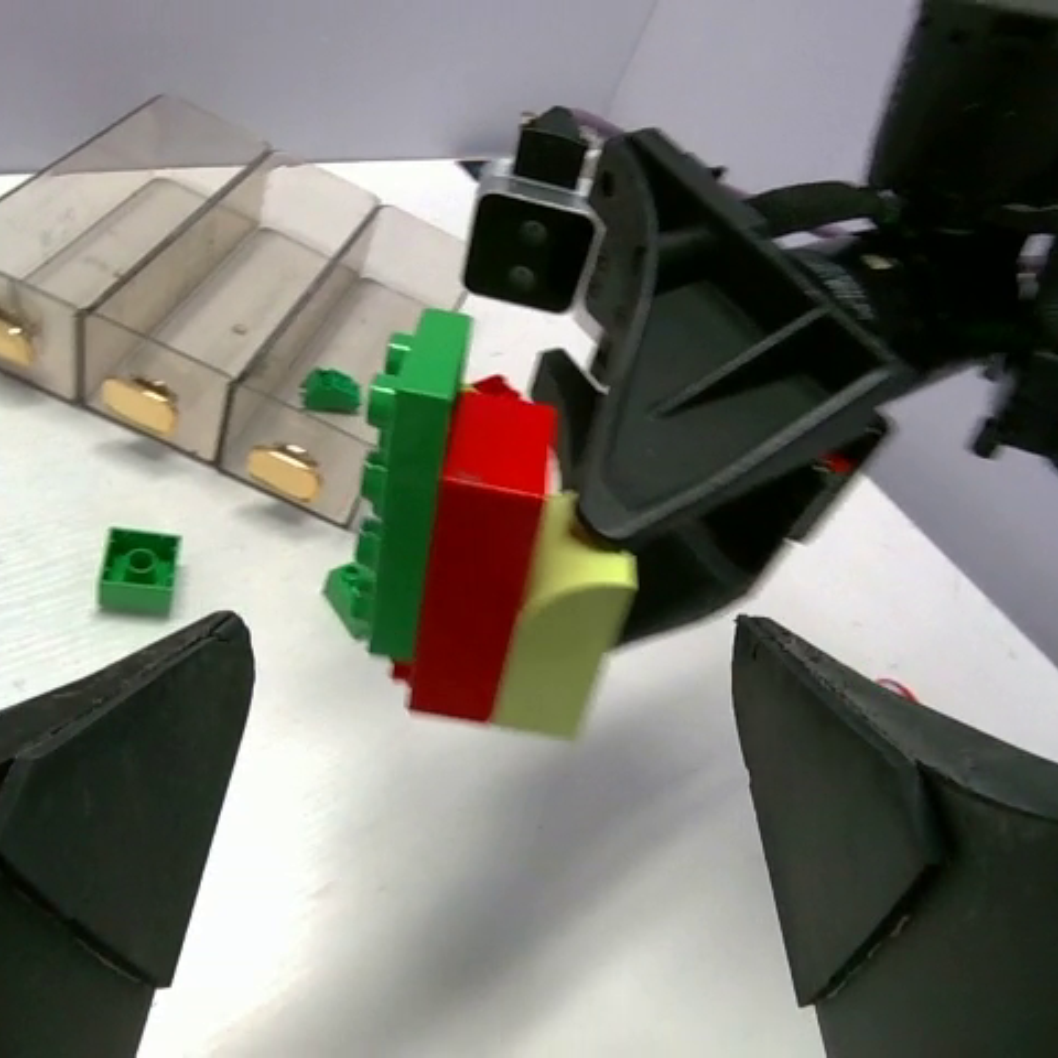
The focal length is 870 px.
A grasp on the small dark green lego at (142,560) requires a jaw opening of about 3.2 cm.
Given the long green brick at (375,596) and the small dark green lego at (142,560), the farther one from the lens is the small dark green lego.
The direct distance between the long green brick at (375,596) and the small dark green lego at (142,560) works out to 27.8 cm.
